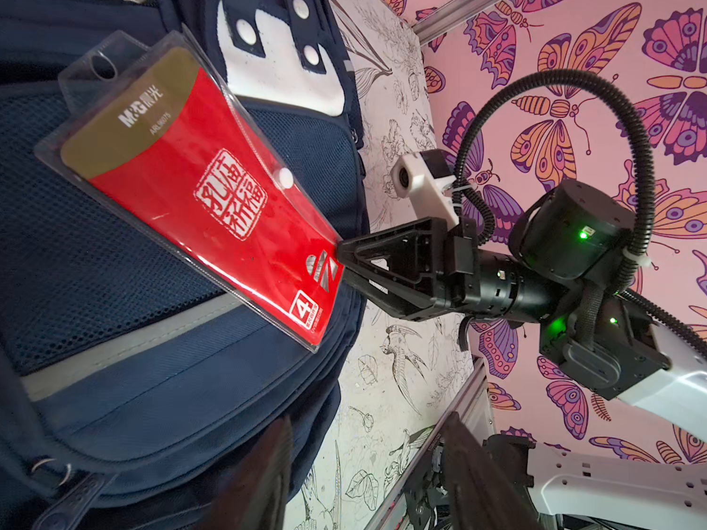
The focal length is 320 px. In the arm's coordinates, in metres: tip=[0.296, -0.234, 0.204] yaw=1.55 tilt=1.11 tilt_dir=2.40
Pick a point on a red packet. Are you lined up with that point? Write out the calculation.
Red packet: pixel (169, 153)
Where the gripper would land, going straight down: (173, 406)
Error right in the picture ≈ -0.031 m
Error up in the picture ≈ 0.111 m
Picture right, in the arm's axes = (cos(yaw), sin(yaw)) = (cos(1.55), sin(1.55)) = (0.021, 1.000)
Picture up, in the arm's axes = (-sin(yaw), cos(yaw)) = (-1.000, 0.021)
Move = error right × picture right + error up × picture up = -0.031 × (0.021, 1.000) + 0.111 × (-1.000, 0.021) = (-0.112, -0.029) m
New position = tip + move = (0.296, -0.234) + (-0.112, -0.029) = (0.184, -0.263) m
Distance to move = √((-0.112)² + (-0.029)²) = 0.116 m
Lined up (within 0.02 m)? 0.116 ≥ 0.02, so no
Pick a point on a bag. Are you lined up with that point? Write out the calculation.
Bag: pixel (112, 384)
Where the gripper would land, going straight down: (173, 406)
Error right in the picture ≈ -0.030 m
Error up in the picture ≈ 0.012 m
Picture right, in the arm's axes = (cos(yaw), sin(yaw)) = (cos(1.55), sin(1.55)) = (0.021, 1.000)
Picture up, in the arm's axes = (-sin(yaw), cos(yaw)) = (-1.000, 0.021)
Move = error right × picture right + error up × picture up = -0.030 × (0.021, 1.000) + 0.012 × (-1.000, 0.021) = (-0.013, -0.030) m
New position = tip + move = (0.296, -0.234) + (-0.013, -0.030) = (0.283, -0.264) m
Distance to move = √((-0.013)² + (-0.030)²) = 0.033 m
Lined up (within 0.02 m)? 0.033 ≥ 0.02, so no
